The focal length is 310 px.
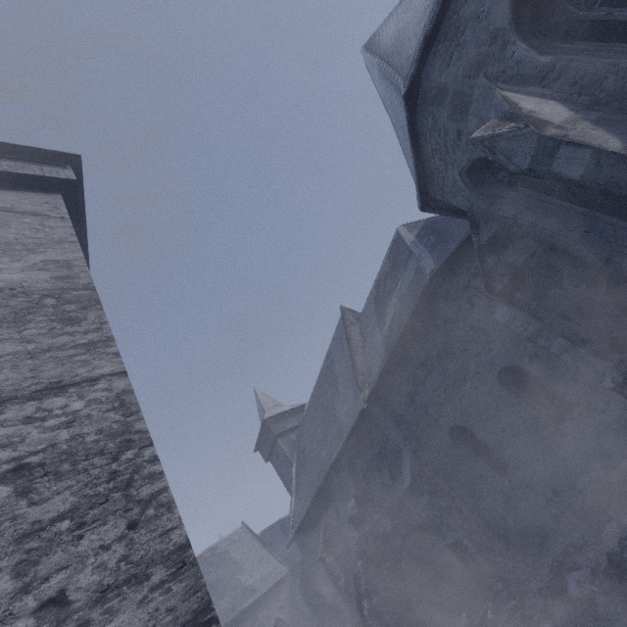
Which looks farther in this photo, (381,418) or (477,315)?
(381,418)

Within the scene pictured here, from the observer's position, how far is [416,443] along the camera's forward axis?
12141 millimetres

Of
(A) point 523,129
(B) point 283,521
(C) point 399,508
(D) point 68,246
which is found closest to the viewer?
(A) point 523,129

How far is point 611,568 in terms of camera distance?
17.1ft

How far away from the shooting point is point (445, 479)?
11.1m

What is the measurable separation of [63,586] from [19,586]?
303 mm

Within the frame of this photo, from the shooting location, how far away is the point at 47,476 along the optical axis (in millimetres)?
3076

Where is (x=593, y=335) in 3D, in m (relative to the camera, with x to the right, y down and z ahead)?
(4.90, 0.39, 5.49)

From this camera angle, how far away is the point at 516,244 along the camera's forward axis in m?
6.43

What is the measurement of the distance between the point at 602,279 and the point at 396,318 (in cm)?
739

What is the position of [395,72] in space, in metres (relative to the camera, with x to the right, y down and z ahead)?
(1.77, -5.20, 6.78)

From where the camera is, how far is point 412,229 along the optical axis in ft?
46.2

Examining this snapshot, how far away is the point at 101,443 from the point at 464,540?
10.8 metres

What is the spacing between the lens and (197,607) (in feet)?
8.57

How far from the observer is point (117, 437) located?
357 cm

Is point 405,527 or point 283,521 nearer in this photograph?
point 405,527

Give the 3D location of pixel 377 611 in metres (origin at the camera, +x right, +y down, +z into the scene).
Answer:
(1.79, 8.33, 8.75)

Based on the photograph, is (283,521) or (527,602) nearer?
(527,602)

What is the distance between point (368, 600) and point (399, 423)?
5633 millimetres

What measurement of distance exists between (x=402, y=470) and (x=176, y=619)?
10800 mm

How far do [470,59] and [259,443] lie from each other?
2816 cm

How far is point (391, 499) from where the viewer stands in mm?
11414

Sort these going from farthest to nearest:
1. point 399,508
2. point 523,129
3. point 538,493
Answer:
point 399,508 > point 538,493 > point 523,129
